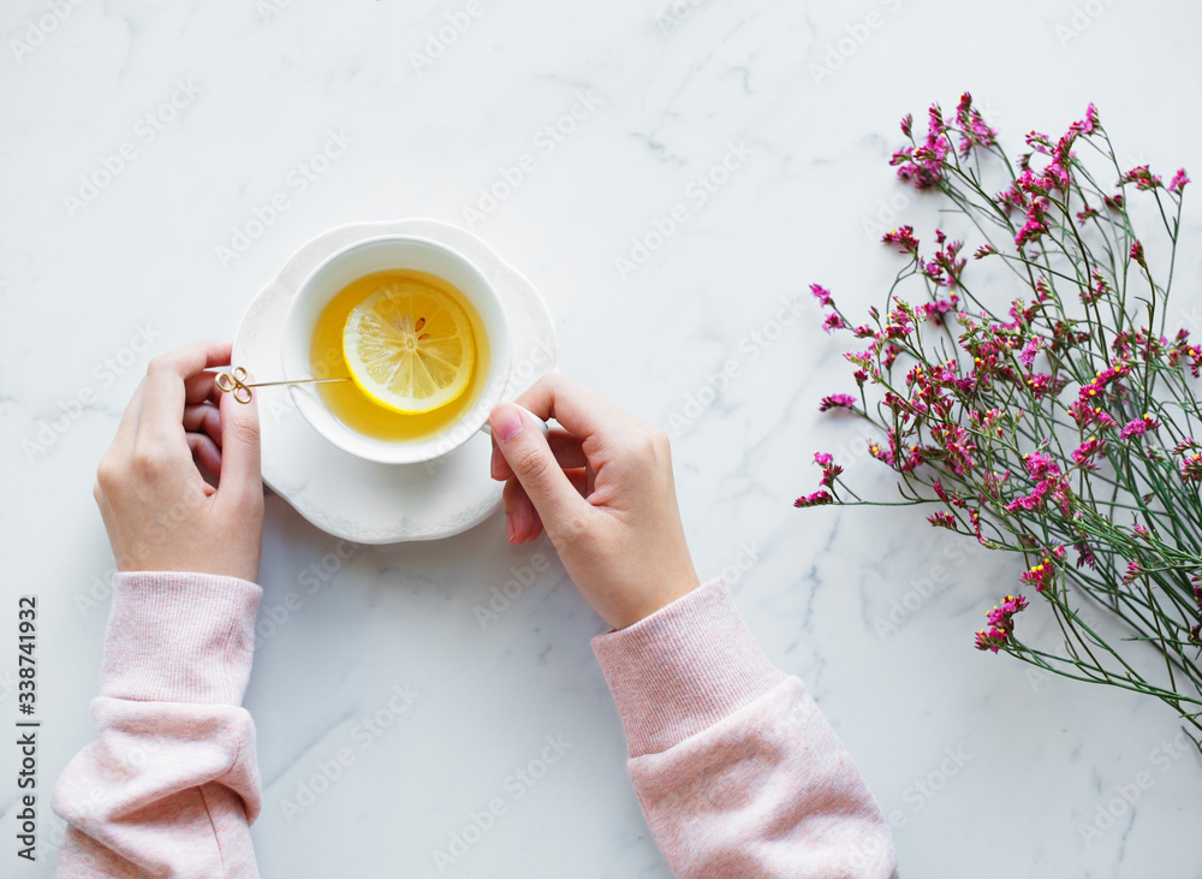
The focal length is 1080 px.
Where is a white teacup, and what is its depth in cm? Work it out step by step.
Location: (386, 261)
Opposite edges: (314, 271), (487, 422)
Span in the image = √((487 - 314)² + (422 - 271)²) = 230 px
True span ≈ 9.9 cm
Depth = focal length × true span / span in the image = 1080 × 9.9 / 230 = 46.5 cm
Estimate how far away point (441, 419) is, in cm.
48.8
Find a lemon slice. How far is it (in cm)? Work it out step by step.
Location: (409, 348)
Opposite edges: (356, 306), (463, 391)
Span in the image = √((463 - 356)² + (391 - 306)²) = 137 px
True span ≈ 6.2 cm
Depth = focal length × true span / span in the image = 1080 × 6.2 / 137 = 48.9 cm
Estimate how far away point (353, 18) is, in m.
0.534
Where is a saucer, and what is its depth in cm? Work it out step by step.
Location: (361, 480)
Opposite edges: (337, 535), (452, 227)
Span in the image = √((452 - 337)² + (535 - 227)²) = 329 px
True span ≈ 14.9 cm
Depth = focal length × true span / span in the image = 1080 × 14.9 / 329 = 48.9 cm
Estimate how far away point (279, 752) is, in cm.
51.4
